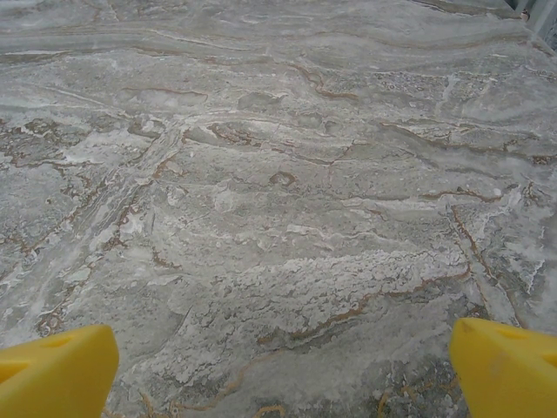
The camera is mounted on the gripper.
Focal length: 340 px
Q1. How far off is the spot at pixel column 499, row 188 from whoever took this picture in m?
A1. 0.196m

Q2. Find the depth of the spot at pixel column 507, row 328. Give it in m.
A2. 0.082m

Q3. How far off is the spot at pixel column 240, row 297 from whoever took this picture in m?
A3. 0.158m

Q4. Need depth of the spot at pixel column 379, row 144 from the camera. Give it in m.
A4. 0.218m

